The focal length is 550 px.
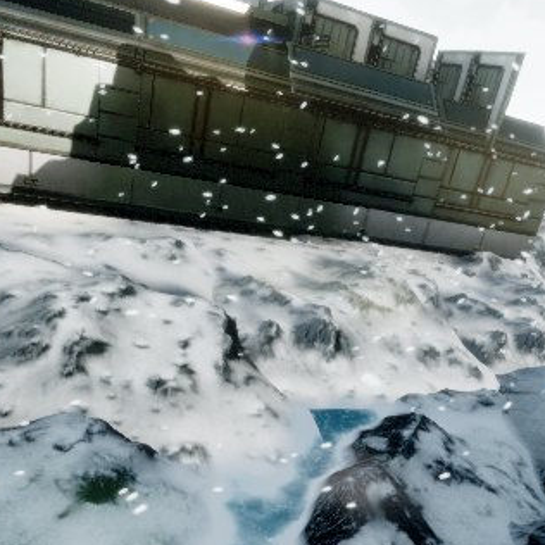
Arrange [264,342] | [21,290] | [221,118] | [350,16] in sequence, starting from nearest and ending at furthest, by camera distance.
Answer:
1. [21,290]
2. [264,342]
3. [221,118]
4. [350,16]

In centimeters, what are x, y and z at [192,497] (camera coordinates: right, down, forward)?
(-82, 235, 549)

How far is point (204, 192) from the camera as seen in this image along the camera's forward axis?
12233 mm

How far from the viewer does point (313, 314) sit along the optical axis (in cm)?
876

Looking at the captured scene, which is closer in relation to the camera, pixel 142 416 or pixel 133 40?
pixel 142 416

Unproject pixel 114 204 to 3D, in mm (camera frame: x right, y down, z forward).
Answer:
(-3134, -1262, 11778)

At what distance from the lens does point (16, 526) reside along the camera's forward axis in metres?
4.60

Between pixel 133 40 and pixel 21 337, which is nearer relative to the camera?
pixel 21 337

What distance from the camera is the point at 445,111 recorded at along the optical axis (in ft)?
46.8

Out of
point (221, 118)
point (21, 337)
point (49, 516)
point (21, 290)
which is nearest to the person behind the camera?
point (49, 516)

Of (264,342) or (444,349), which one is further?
(444,349)

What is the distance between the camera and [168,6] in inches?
523

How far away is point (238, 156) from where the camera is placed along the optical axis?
12214 mm

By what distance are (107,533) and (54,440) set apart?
1.25m

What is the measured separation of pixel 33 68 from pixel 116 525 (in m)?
8.62

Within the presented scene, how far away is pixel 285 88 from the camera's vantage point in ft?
41.2

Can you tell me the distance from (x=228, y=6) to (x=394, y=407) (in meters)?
10.6

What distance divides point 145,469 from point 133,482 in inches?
11.2

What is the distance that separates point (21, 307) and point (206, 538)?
395 cm

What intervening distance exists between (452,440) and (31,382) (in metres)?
5.39

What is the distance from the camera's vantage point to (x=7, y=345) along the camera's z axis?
22.0 feet

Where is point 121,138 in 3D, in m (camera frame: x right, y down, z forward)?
(-2.86, -2.46, 11.46)

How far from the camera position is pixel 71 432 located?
575 cm
